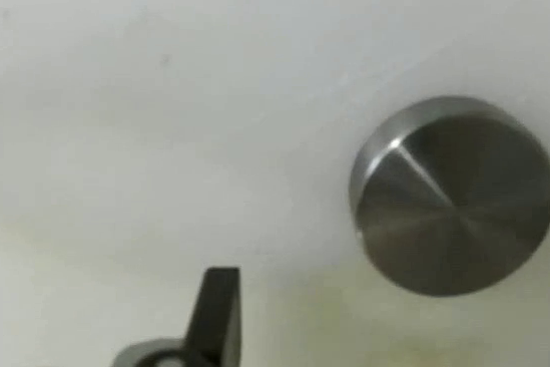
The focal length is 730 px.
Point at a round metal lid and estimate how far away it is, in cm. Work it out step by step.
Pixel: (453, 193)
Opposite edges: (359, 233), (548, 157)
Span in pixels = √((548 − 359)² + (233 − 157)²) = 204 px
Real span ≈ 4.5 cm
Depth = focal length × real span / span in pixels = 730 × 4.5 / 204 = 16.1 cm
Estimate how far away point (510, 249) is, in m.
0.172
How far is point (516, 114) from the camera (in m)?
0.165
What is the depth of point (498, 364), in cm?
19.6
